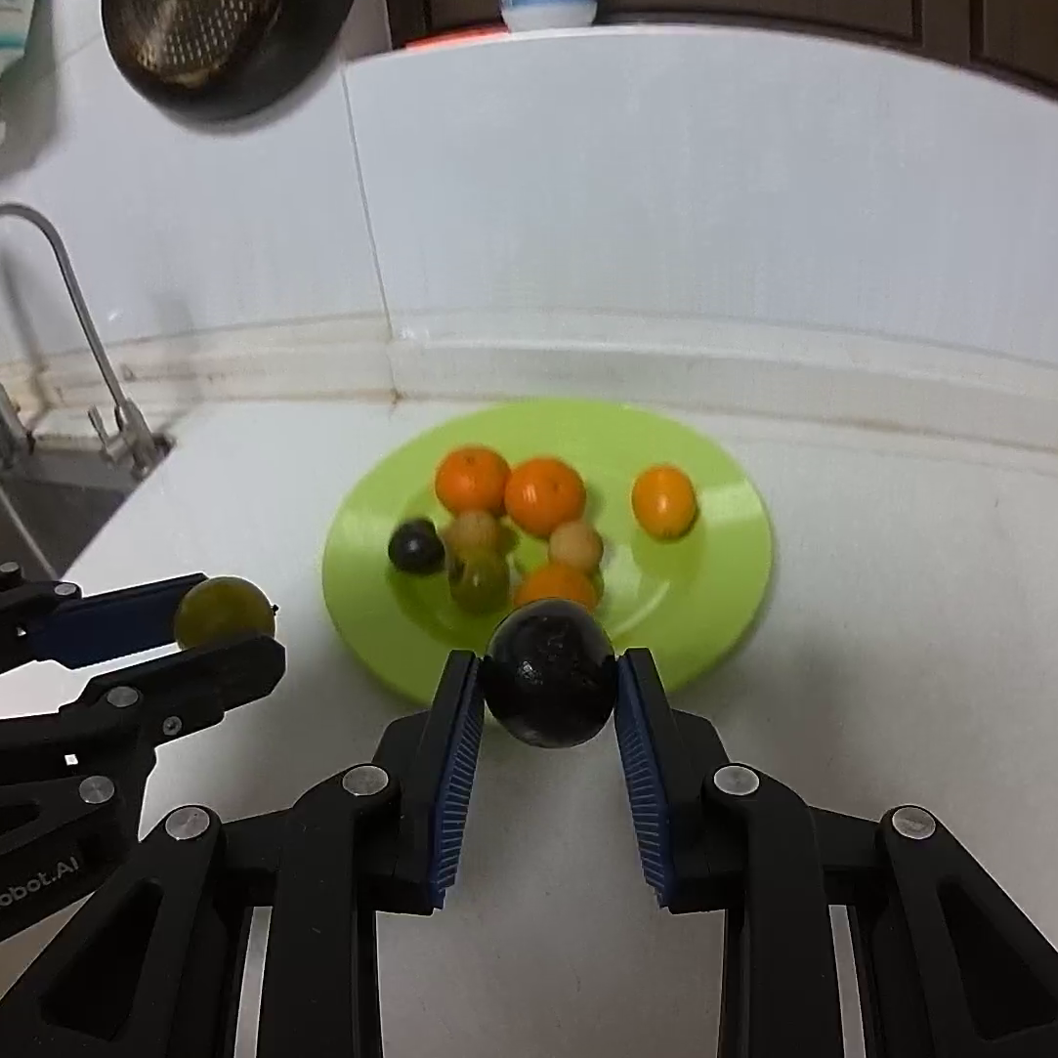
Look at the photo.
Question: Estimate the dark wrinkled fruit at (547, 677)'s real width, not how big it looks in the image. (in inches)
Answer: 1 in

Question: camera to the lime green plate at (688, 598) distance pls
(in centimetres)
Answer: 25 cm

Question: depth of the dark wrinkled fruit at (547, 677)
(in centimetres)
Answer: 11 cm

